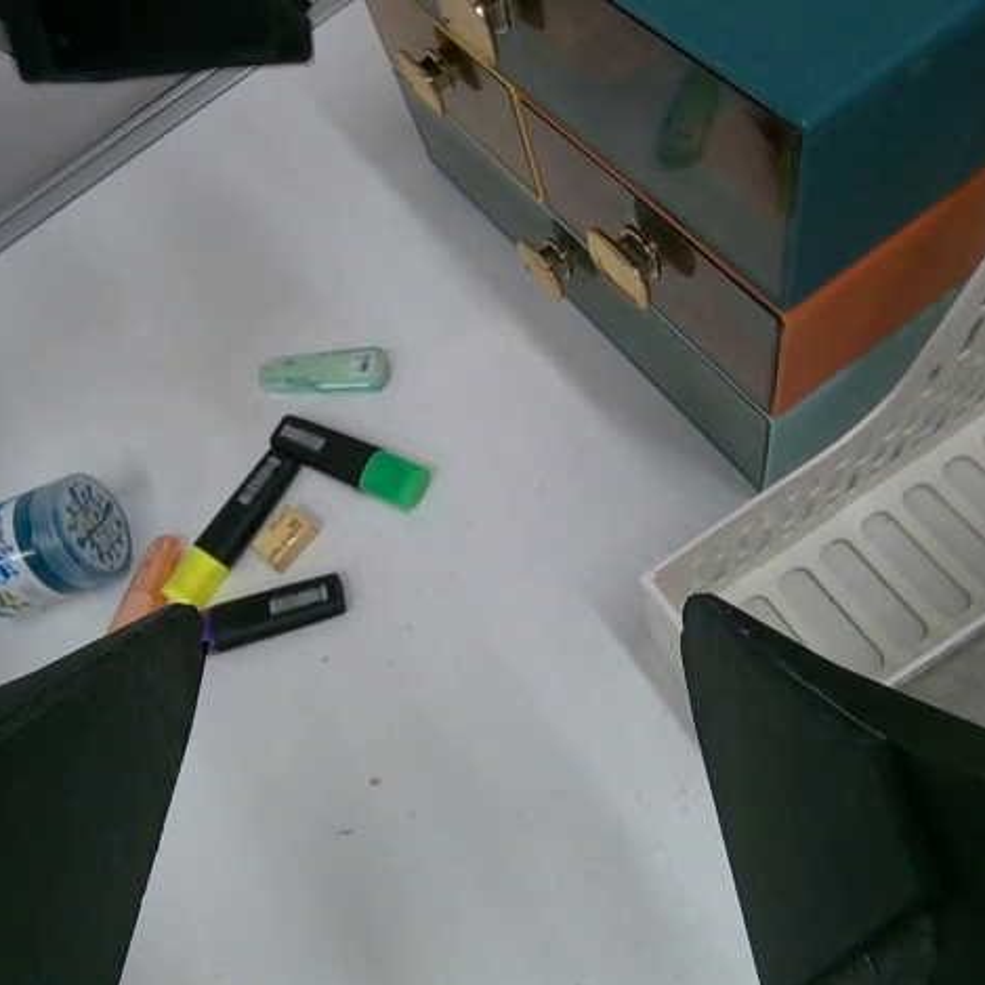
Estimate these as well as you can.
If the box drawn around the brass handle at pixel 626,261 is expanded until it covers the green highlighter at pixel 362,368 too, which vertical edge of the box stays where it was, the left or right one? Right
Suppose the green highlighter at pixel 362,368 is rotated so it points at the brass handle at pixel 626,261. Does it then point left or right in the camera's view? Right
